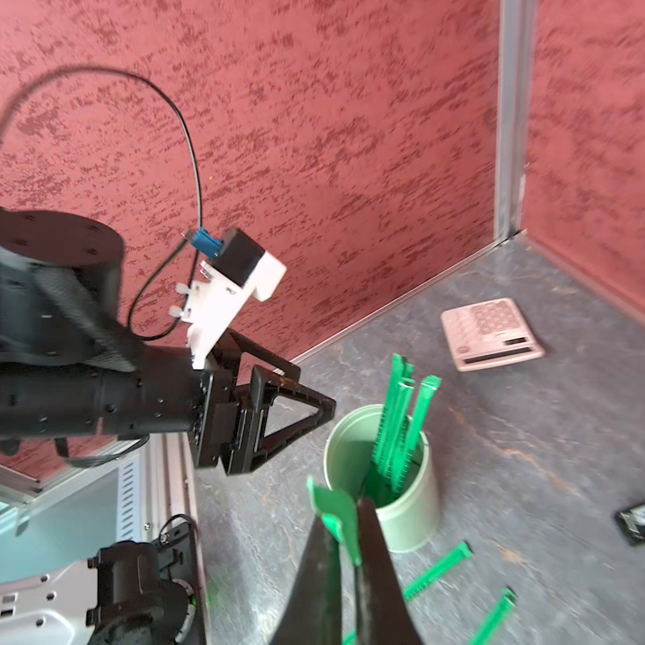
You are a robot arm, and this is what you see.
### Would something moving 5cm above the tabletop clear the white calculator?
yes

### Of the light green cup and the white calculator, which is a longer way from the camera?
the white calculator

